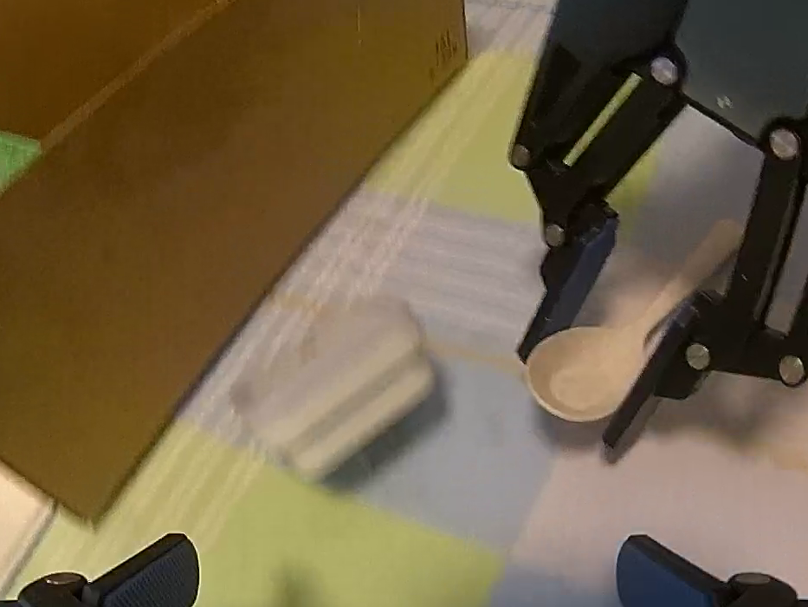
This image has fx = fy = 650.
Before the grasp: does the white plug adapter @ (x=345, y=388) fit within a 7 cm grip aperture? True or false? -> true
length the white plug adapter @ (x=345, y=388) please
Report lengths in centimeters. A rough figure will do. Leave out the unit. -> 6
What's the straight distance from the spoon @ (x=583, y=370) over to the open cardboard box @ (x=145, y=223) (centimeters)? A rough figure will do. Leave out the unit. -> 16
how far away is the open cardboard box @ (x=145, y=223) from the camera in this shot
Report lengths in centimeters. A rough figure will do. Leave out the unit. -> 20
